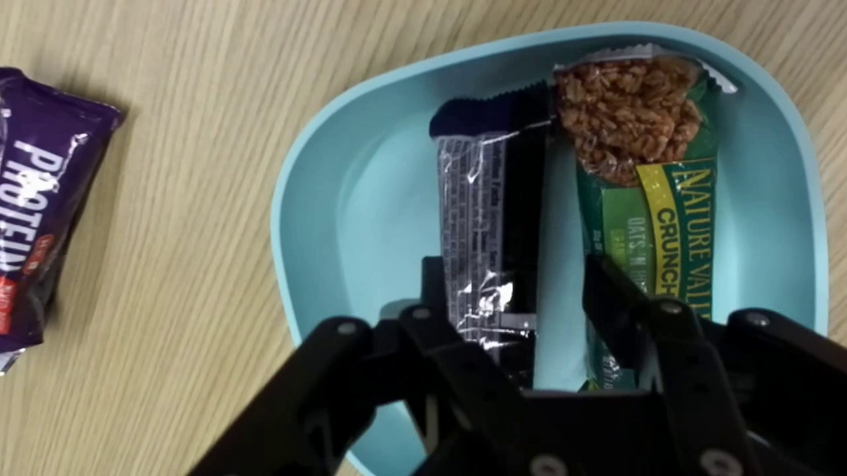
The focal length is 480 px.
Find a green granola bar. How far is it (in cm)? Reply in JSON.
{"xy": [651, 225], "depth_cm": 16.1}
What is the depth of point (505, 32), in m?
0.178
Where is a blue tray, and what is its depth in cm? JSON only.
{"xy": [384, 198], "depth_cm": 20.3}
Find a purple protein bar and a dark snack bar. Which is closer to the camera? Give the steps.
Purple protein bar: pixel (45, 198), depth: about 20.5 cm
Dark snack bar: pixel (492, 225), depth: about 17.2 cm
Comparison: 17.2 < 20.5
Closer to the camera: dark snack bar
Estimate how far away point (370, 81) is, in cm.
16.3
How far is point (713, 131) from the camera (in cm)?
15.7
